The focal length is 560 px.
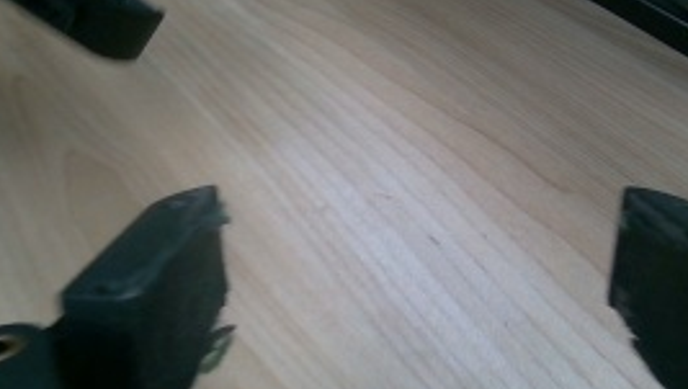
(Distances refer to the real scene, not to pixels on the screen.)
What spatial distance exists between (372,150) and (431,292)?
0.061 m

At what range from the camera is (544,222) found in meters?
0.189

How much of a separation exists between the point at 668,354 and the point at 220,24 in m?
0.235

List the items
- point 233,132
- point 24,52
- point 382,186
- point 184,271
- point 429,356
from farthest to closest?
point 24,52 > point 233,132 > point 382,186 > point 429,356 > point 184,271

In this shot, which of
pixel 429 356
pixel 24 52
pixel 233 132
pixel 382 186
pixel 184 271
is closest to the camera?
pixel 184 271

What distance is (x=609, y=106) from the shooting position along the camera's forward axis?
0.211 m

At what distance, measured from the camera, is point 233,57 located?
0.250m

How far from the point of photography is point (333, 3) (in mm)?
261

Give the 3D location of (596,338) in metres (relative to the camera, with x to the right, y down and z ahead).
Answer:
(0.077, 0.044, 0.167)

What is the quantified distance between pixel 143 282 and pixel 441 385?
0.121 metres

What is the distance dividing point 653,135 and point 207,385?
0.587 ft

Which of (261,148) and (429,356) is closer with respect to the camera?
(429,356)

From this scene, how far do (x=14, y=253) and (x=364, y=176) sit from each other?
132 millimetres

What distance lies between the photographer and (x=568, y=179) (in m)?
0.197

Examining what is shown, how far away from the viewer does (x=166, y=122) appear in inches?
9.27

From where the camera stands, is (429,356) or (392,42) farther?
(392,42)

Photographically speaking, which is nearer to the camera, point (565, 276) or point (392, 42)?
point (565, 276)

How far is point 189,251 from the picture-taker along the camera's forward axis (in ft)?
0.260

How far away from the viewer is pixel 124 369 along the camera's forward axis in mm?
67

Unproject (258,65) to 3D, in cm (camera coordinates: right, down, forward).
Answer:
(-3.7, -5.6, 24.6)

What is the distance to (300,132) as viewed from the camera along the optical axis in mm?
224

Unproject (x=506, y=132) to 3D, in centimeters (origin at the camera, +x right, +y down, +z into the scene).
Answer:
(6.2, -2.4, 21.1)

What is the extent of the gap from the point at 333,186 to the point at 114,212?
0.273 ft
